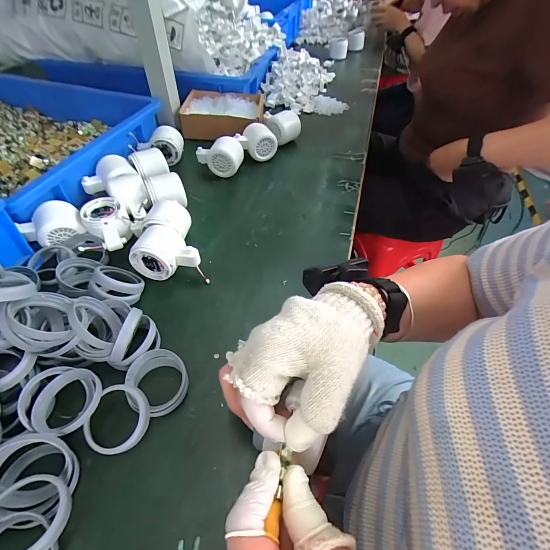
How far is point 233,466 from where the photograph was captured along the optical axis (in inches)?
10.97

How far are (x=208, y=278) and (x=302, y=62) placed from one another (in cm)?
86.7

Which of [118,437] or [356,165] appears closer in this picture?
[118,437]

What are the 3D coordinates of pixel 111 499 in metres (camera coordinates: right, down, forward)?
(-0.136, 0.187, 0.259)

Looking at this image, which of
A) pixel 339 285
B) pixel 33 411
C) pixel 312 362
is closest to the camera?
pixel 312 362

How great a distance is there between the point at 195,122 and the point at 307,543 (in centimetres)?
71.2

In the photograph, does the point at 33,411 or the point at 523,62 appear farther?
the point at 523,62

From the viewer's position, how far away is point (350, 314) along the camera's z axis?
9.23 inches

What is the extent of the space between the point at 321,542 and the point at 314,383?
8.1 centimetres

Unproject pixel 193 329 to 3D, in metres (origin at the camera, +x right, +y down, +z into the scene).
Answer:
(-0.099, 0.066, 0.375)

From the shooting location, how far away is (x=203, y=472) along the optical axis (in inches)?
10.85

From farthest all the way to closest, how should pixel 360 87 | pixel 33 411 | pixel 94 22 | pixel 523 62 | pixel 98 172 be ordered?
pixel 360 87 → pixel 94 22 → pixel 523 62 → pixel 98 172 → pixel 33 411

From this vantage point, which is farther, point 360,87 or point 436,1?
point 360,87

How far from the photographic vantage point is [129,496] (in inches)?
10.31

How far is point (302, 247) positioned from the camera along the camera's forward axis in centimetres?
47.7

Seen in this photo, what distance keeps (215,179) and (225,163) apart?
0.136 feet

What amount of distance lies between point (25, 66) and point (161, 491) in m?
1.12

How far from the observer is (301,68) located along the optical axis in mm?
951

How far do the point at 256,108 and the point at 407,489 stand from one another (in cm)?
76.9

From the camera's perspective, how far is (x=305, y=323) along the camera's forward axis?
0.743 feet

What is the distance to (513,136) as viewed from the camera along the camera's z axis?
1.935 ft

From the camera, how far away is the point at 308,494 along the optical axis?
0.626 ft

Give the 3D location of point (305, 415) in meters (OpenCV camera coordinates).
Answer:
(0.020, 0.090, 0.200)
